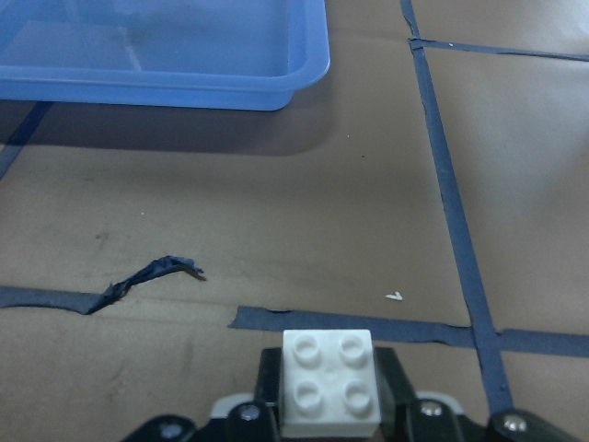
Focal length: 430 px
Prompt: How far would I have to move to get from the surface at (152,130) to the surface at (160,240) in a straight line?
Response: 8.1cm

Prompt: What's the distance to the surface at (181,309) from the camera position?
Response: 17.9cm

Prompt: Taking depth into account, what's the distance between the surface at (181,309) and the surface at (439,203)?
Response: 14.0cm

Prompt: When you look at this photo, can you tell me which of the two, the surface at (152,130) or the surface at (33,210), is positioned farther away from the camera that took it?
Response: the surface at (152,130)

